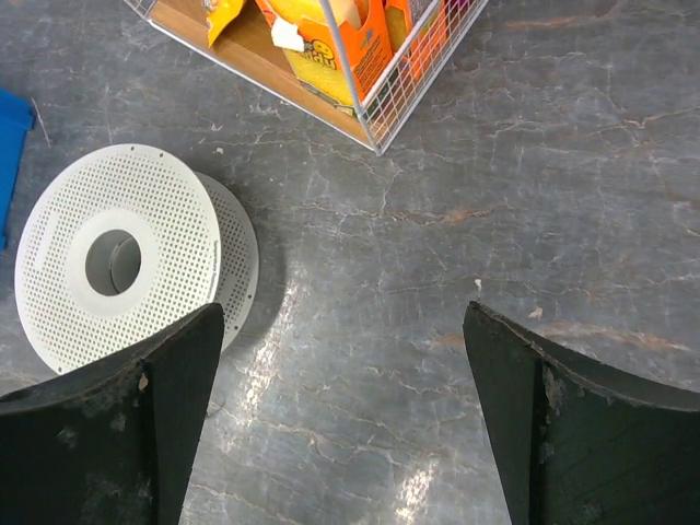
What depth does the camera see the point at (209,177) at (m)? 0.402 m.
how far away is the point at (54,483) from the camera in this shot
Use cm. 6.5 cm.
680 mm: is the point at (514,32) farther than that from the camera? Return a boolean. False
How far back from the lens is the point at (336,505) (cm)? 34.1 cm.
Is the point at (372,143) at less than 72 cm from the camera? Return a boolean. True
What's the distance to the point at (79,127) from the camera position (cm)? 45.6 cm.
